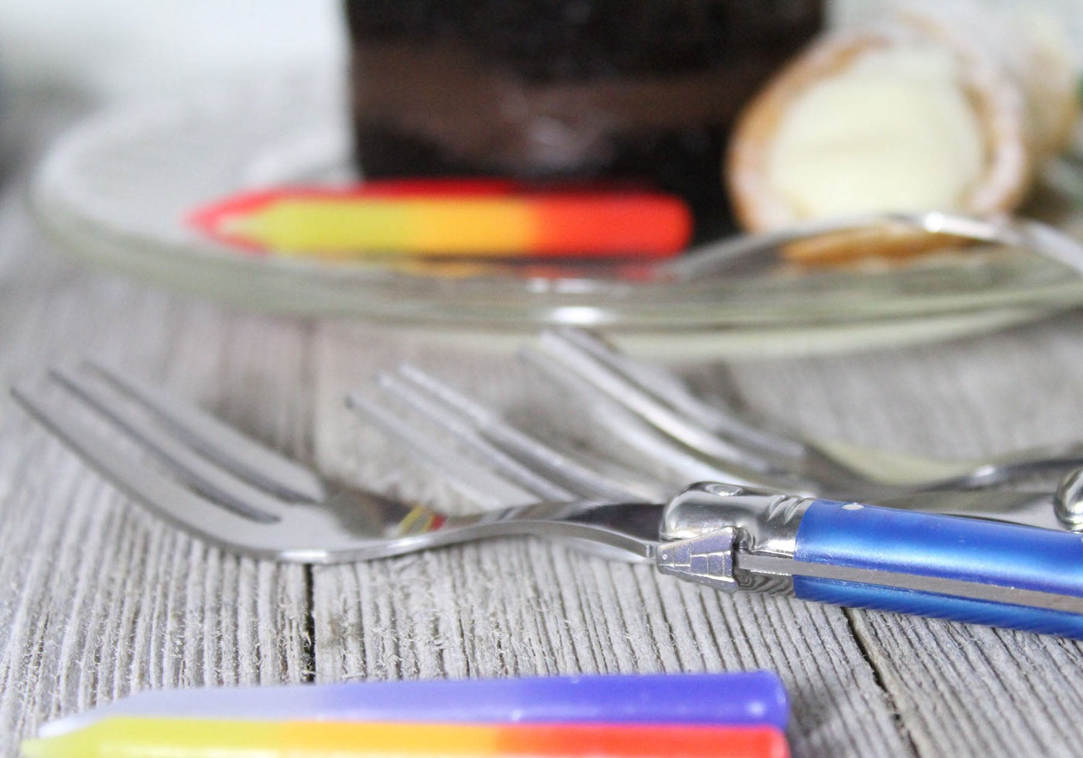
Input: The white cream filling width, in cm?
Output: 2.3
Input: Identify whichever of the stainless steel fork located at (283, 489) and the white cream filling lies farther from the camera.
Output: white cream filling
